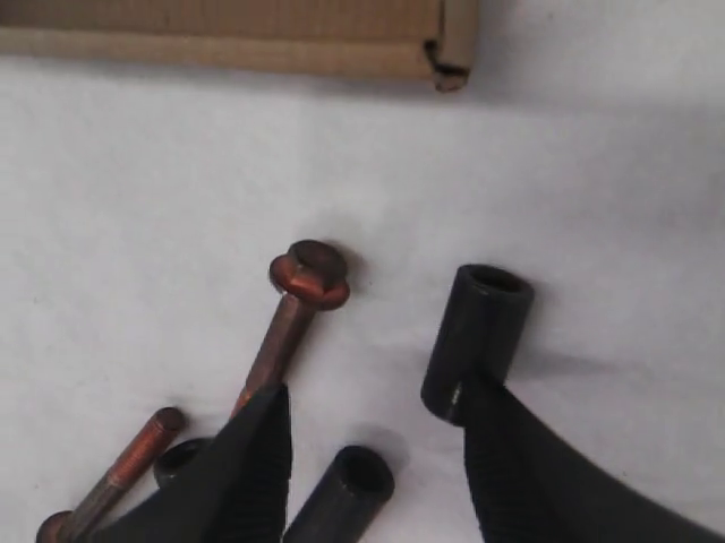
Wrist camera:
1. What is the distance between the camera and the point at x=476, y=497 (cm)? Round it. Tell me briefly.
The point at x=476, y=497 appears at a camera distance of 9 cm.
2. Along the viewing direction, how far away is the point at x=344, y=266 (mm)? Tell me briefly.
Relative to the camera, the point at x=344, y=266 sits at a depth of 133 mm.
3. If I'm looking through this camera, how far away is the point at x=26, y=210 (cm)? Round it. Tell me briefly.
The range from the camera to the point at x=26, y=210 is 16 cm.
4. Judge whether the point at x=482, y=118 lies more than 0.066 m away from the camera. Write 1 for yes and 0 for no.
1
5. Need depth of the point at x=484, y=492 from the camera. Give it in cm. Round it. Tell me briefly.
The point at x=484, y=492 has a depth from the camera of 9 cm.
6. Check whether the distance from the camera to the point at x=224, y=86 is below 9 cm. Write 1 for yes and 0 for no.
0
